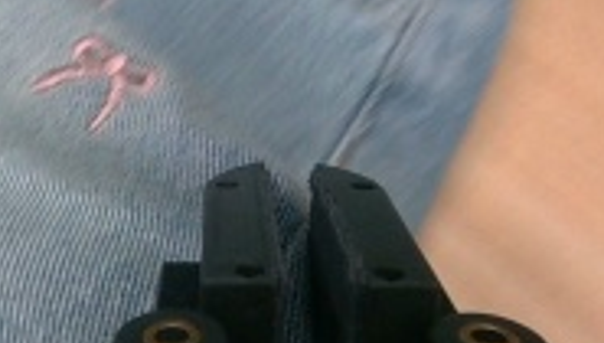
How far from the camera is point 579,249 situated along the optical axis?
0.165 m

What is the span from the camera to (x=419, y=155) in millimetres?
159

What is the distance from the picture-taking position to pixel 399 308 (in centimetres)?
8.0

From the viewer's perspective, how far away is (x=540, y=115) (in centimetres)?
18.0

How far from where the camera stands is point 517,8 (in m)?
0.196

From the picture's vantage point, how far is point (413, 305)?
0.263 feet

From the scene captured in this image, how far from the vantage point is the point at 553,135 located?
17.8 centimetres

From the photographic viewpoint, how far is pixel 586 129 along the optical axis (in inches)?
7.10

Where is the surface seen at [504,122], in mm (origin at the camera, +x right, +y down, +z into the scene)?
(48, -12, 178)

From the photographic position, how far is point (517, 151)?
17.5 centimetres
